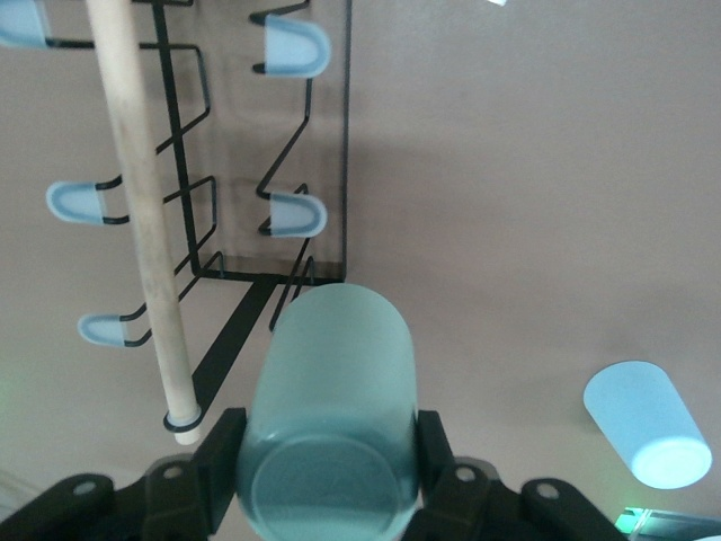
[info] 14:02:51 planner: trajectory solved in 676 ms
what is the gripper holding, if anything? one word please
cup
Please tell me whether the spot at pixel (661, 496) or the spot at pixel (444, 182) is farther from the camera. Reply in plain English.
Between the spot at pixel (444, 182) and the spot at pixel (661, 496), the one that lies farther from the camera is the spot at pixel (661, 496).
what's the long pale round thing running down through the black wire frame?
a wooden rod
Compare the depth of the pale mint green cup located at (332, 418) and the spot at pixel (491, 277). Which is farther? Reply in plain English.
Of the pale mint green cup located at (332, 418) and the spot at pixel (491, 277), the one farther from the camera is the spot at pixel (491, 277).
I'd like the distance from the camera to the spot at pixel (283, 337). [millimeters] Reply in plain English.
The distance from the camera to the spot at pixel (283, 337) is 179 mm.
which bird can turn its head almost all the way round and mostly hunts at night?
an owl
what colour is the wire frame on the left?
the wire frame is black.
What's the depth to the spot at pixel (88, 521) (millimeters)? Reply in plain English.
The image puts the spot at pixel (88, 521) at a depth of 98 mm.
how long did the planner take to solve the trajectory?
676 ms
